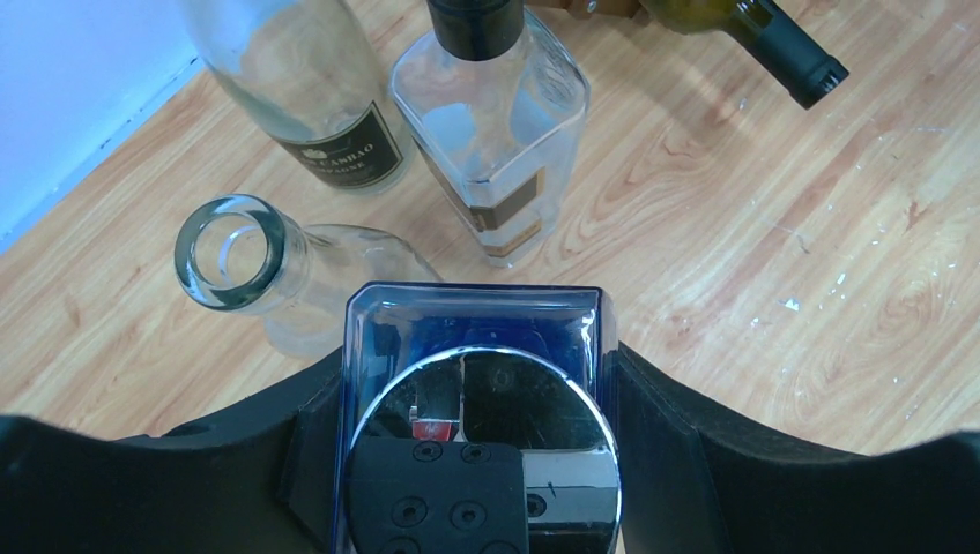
With image x growing to the right, if the target is the dark bottle @ (754, 31) and the gripper is at the black whisky label @ (355, 156), is the error (target x minus gripper x) negative or positive?
Positive.
The arm nudges the dark bottle @ (754, 31) directly toward the black whisky label @ (355, 156). In which image direction does the dark bottle @ (754, 31) move, left or right?
Left.
Measuring in pixels up from the bottom edge of the photo, is the black whisky label @ (355, 156) at a greater height than the dark bottle @ (754, 31)?
No.
